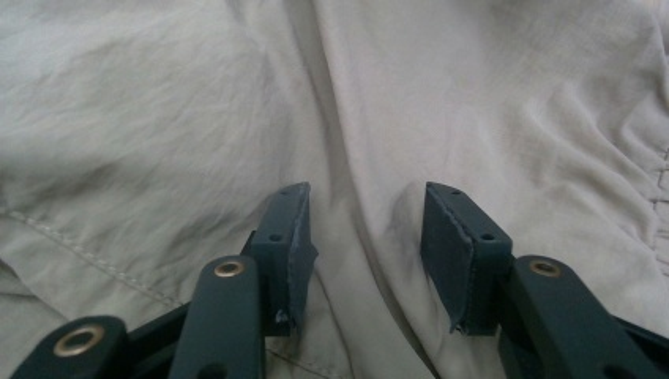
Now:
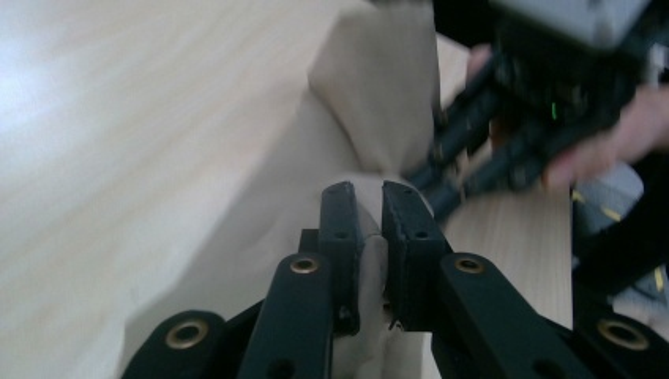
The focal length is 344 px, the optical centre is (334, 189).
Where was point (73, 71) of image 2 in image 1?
out of view
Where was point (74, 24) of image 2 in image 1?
out of view
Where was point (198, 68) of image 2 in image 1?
out of view
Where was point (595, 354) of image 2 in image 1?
on the gripper
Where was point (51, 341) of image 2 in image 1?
out of view
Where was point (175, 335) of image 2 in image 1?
on the gripper
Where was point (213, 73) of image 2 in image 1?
out of view
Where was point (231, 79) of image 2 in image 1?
out of view
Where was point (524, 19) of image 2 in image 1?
moved
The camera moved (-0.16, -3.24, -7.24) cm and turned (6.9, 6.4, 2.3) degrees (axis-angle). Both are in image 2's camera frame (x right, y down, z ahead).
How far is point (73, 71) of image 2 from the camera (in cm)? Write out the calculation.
Match in image 1: out of view, so can't triangulate
Depth by eye ≈ 24.0 cm
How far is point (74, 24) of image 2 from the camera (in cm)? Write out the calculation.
Match in image 1: out of view, so can't triangulate
Depth by eye ≈ 26.7 cm
